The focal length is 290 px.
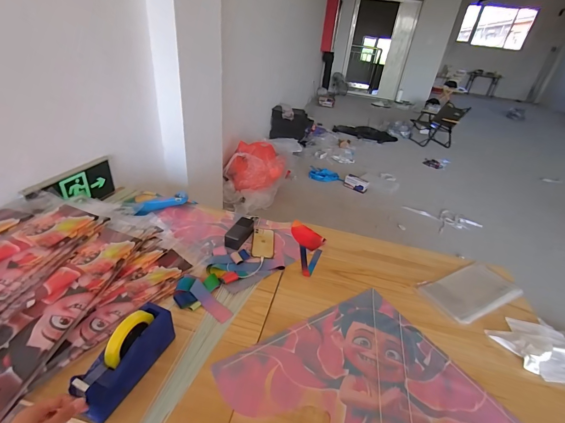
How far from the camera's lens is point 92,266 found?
72.9 cm

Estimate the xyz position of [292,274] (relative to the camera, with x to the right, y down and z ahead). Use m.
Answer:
(0.032, 0.195, 0.900)

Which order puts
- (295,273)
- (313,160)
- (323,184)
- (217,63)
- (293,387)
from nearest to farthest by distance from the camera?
(293,387) < (295,273) < (217,63) < (323,184) < (313,160)

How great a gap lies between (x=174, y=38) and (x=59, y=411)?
1249 millimetres

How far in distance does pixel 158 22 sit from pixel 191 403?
1295mm

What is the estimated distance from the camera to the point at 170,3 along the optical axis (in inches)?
43.47

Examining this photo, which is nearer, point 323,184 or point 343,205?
point 343,205

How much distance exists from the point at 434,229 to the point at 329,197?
31.04 inches

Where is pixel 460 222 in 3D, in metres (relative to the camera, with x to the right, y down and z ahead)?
(1.338, 0.081, 2.187)

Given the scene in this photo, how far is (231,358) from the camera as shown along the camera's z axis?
658 mm

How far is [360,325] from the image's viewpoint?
0.777 m

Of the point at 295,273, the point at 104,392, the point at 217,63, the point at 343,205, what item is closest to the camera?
the point at 104,392

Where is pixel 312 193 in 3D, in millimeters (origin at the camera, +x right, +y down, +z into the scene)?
(238, -140, 2291)

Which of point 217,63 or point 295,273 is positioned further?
point 217,63

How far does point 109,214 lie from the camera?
90.0 cm

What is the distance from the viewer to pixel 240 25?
7.036 ft

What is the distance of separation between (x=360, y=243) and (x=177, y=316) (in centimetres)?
68.4

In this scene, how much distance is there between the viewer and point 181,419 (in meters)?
0.553

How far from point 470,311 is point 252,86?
7.748 ft

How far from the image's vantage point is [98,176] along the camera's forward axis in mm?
1078

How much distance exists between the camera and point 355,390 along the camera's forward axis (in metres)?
0.631

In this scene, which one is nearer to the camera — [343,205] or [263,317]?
[263,317]

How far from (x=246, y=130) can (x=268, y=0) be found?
101.8 centimetres
